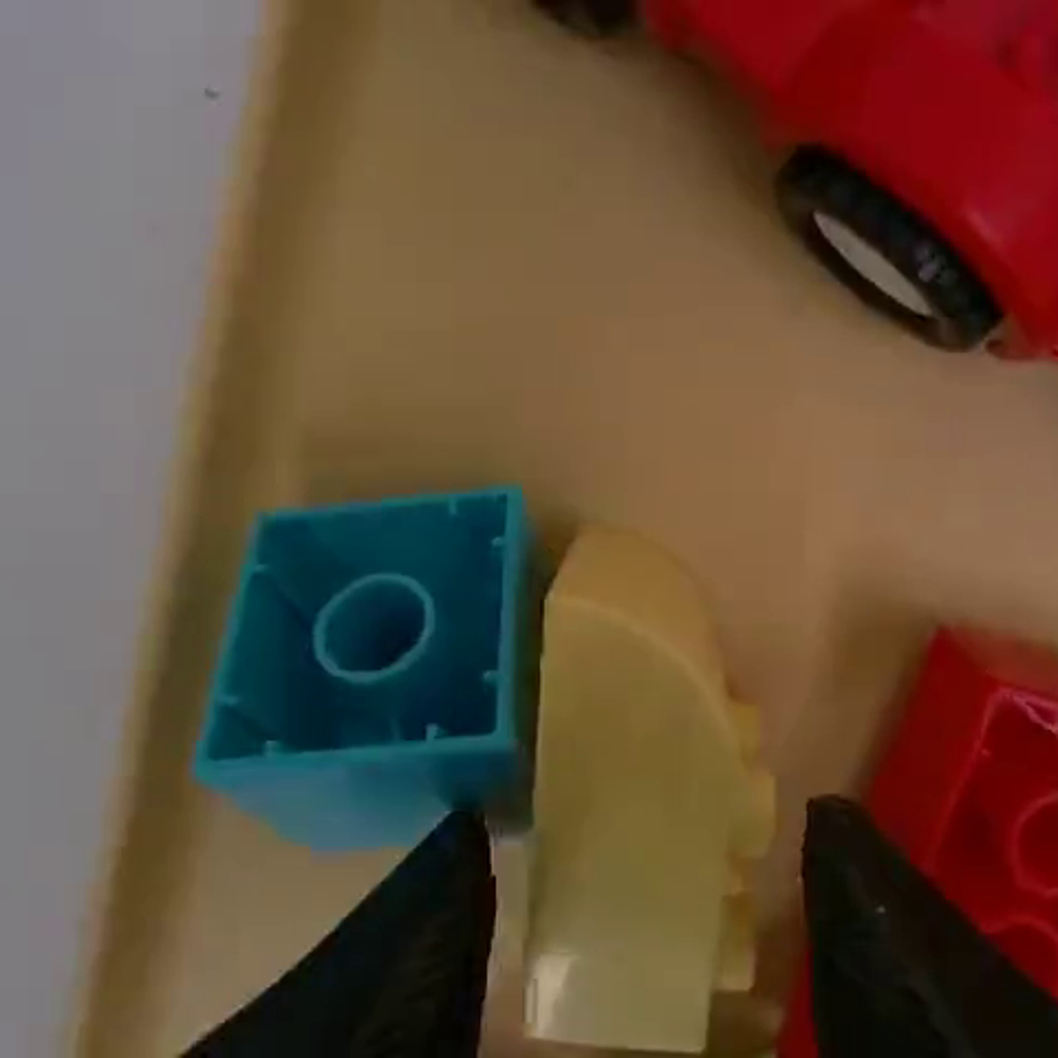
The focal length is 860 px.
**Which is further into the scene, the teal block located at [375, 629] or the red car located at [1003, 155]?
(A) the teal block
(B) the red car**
(A) the teal block

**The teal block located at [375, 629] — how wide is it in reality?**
31 millimetres

